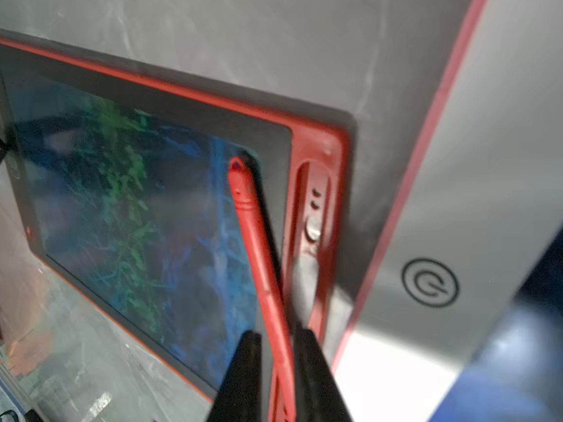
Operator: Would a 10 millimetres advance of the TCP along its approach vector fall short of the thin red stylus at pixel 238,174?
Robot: yes
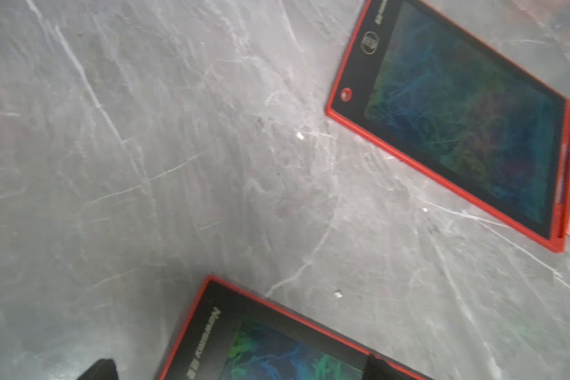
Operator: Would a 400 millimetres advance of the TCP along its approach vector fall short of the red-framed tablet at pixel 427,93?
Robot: no
